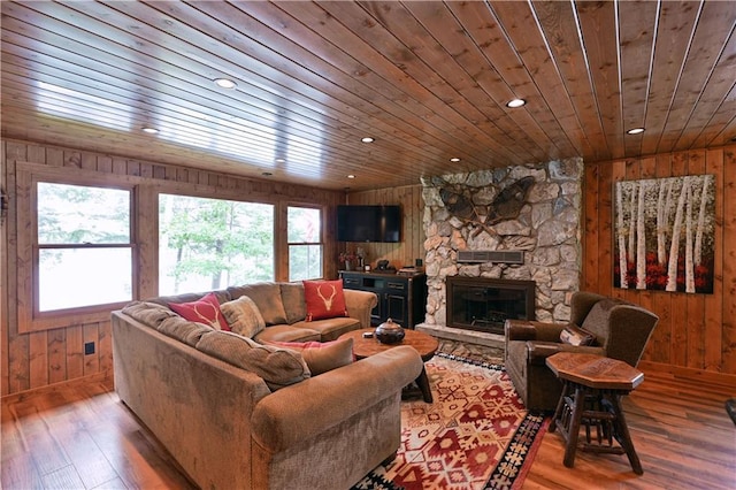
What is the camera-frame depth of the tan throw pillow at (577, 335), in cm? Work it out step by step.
Edges: (560, 333), (594, 341)
True size across the line of sight ≈ 29.6 cm
Size in pixels = sqrt((594 - 560)^2 + (341 - 333)^2) = 35 px
Focal length ≈ 350 px
Distance = focal length * true size / size in pixels = 350 * 29.6 / 35 = 296.0 cm
